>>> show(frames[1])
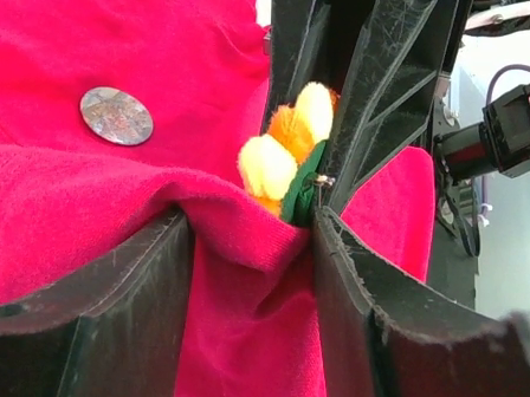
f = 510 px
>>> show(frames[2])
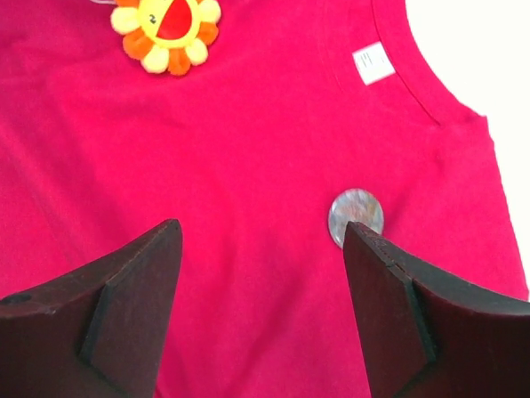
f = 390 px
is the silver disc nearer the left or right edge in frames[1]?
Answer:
Left
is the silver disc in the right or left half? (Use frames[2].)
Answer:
Right
